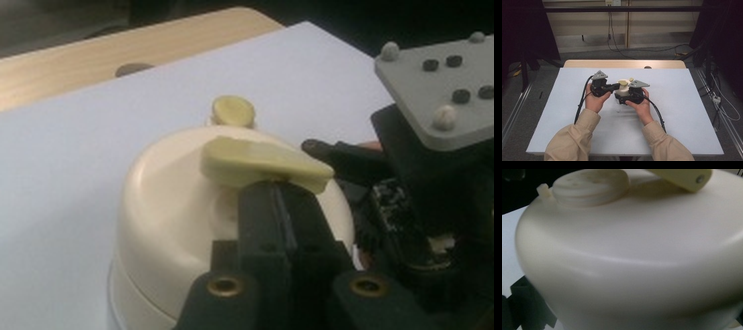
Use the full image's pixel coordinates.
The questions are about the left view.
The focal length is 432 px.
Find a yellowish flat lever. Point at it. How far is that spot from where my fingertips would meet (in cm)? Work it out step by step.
Where the fingertips would meet: at (266, 219), depth ~ 11.4 cm
Yellowish flat lever: at (261, 164), depth ~ 9.7 cm
Ahead = object depth - fingertip depth = 9.7 - 11.4 = -1.7 cm
Right of the fingertips ~ -0.3 cm
Down from the fingertips ~ -1.4 cm
Total distance = sqrt(ahead**2 + right**2 + down**2) = sqrt((-1.7)**2 + (-0.3)**2 + (-1.4)**2) = 2.2 cm
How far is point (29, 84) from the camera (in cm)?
37.9
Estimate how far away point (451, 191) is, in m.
0.121
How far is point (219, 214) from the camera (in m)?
0.108
